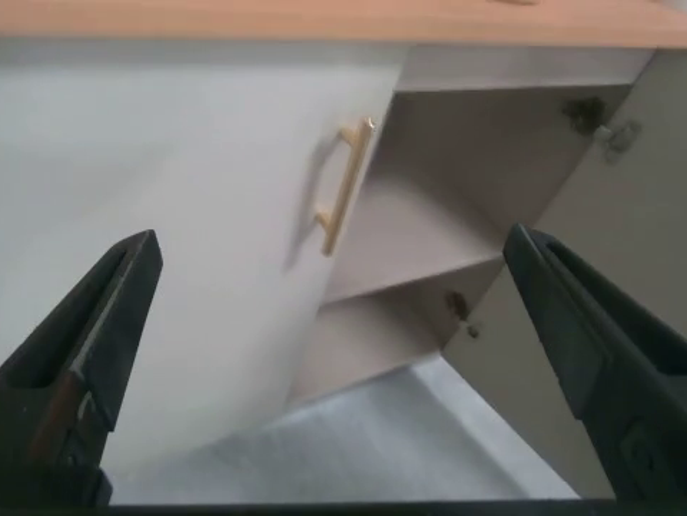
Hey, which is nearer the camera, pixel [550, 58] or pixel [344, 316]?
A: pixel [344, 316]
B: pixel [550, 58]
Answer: B
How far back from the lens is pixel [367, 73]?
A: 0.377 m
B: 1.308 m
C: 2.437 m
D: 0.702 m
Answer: A
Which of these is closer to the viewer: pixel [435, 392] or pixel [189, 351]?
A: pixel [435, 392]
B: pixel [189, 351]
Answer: B
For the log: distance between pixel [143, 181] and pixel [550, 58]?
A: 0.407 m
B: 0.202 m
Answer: A
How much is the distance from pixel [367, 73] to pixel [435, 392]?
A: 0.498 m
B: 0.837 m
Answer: B
